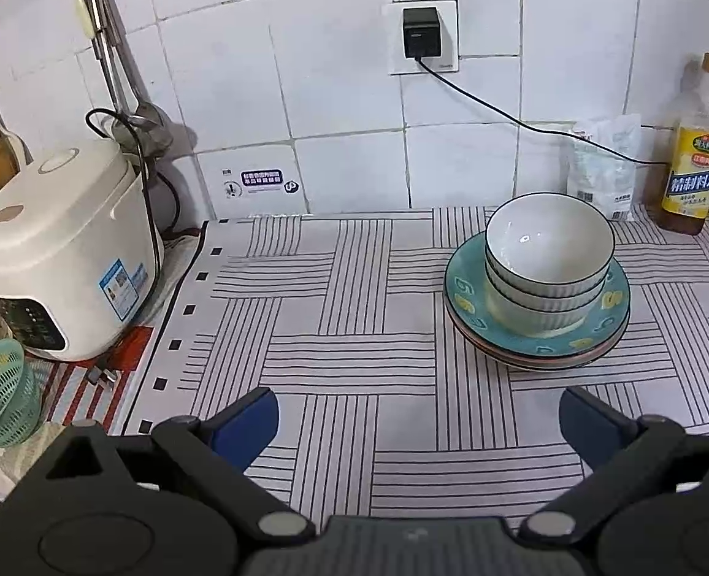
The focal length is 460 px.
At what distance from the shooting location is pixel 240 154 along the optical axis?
608mm

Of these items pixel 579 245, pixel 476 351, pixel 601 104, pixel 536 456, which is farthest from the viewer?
pixel 601 104

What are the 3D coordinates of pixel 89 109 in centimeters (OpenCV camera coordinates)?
(-39.9, -25.8, 55.8)

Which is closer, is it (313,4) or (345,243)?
(313,4)

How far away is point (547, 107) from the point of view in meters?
0.514

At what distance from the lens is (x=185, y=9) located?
46.4 cm

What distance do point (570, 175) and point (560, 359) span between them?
29.4 cm

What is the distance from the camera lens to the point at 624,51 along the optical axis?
44.0 cm

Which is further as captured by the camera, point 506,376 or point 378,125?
point 378,125

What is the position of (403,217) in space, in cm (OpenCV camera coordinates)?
(6.7, -9.8, 62.6)

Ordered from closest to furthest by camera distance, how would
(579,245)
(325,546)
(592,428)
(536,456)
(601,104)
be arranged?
(325,546) → (592,428) → (536,456) → (579,245) → (601,104)

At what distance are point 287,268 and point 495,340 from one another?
0.289 m

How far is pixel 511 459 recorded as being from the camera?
0.360 metres

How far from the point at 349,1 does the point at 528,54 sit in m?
0.221

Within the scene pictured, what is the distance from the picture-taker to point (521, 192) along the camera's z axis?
1.995ft

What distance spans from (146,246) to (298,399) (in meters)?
0.295

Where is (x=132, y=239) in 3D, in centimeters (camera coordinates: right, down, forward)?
(-28.0, -6.0, 52.6)

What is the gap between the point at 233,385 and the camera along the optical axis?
1.534ft

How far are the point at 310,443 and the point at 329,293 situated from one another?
0.194 metres

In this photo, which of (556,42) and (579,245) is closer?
(579,245)

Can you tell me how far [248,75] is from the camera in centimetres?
52.6

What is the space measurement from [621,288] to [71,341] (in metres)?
0.621

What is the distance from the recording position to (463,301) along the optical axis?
45.7cm
